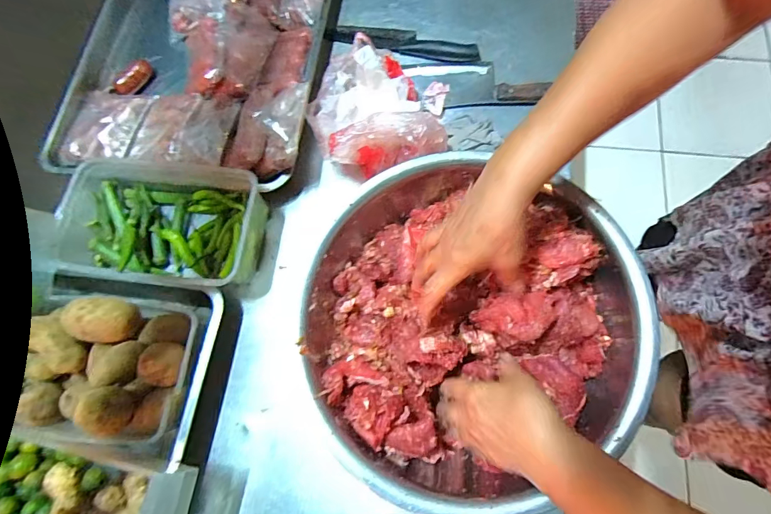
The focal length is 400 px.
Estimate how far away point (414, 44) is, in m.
0.663
